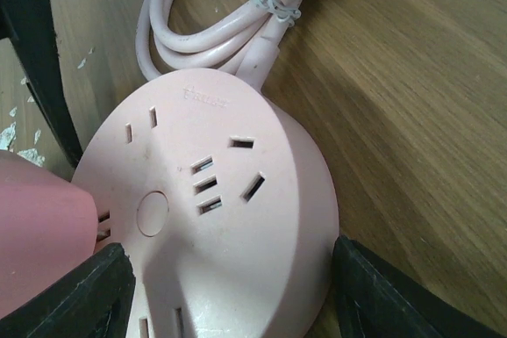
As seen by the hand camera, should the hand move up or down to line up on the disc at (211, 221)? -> Up.
